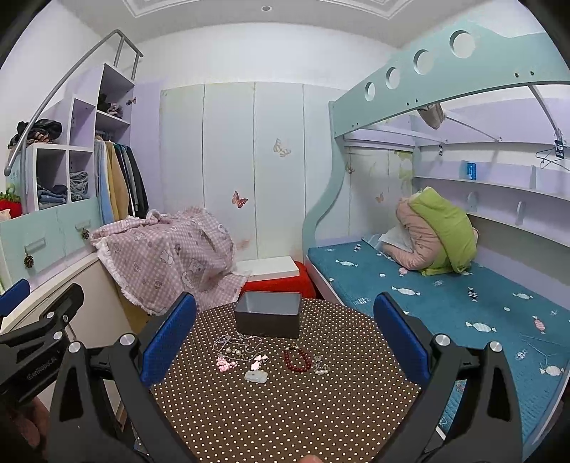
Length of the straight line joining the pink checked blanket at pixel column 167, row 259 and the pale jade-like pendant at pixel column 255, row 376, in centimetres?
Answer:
76 centimetres
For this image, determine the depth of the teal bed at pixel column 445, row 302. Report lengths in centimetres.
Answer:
89 centimetres
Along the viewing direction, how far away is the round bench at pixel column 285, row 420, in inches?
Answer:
10 inches
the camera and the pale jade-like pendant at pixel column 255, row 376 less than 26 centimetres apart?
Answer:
No
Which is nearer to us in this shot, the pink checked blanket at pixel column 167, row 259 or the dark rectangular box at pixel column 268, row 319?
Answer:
The dark rectangular box
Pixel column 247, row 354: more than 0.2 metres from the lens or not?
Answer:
Yes
